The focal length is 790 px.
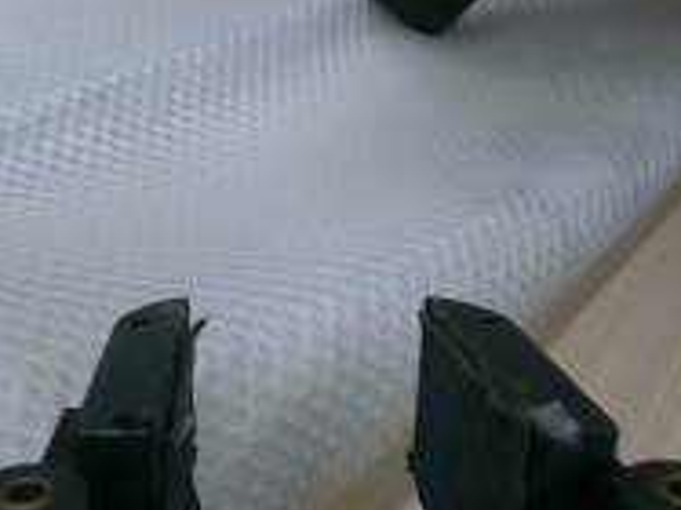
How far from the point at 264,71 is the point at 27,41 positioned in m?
0.069

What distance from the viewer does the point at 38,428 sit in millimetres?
120

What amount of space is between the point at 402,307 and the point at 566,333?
0.056 m

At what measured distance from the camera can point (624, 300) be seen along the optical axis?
0.700ft

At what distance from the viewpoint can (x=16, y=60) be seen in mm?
217

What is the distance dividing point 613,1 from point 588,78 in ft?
0.117

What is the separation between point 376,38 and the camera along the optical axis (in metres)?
0.254

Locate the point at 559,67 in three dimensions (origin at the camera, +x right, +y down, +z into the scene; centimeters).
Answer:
(6.6, -5.7, 25.7)

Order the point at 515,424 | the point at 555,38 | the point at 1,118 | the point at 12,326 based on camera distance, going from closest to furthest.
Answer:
the point at 515,424, the point at 12,326, the point at 1,118, the point at 555,38

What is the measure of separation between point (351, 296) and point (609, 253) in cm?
9.3

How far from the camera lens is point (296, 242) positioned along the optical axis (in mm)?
185

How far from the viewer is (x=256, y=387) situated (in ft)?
0.447

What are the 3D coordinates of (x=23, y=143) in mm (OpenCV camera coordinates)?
(-82, -29, 197)

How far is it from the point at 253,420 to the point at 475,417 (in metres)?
0.054

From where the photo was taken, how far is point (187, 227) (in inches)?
7.44

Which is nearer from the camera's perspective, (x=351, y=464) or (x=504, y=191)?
(x=351, y=464)

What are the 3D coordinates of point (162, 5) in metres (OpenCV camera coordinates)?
(-0.056, -0.077, 0.245)

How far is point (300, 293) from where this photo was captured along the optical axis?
6.40 inches

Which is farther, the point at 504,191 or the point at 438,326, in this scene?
the point at 504,191

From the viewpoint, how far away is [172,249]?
0.181 metres

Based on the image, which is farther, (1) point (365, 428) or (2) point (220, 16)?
(2) point (220, 16)

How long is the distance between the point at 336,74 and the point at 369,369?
114 millimetres

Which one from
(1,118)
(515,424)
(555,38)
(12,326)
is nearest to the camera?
(515,424)
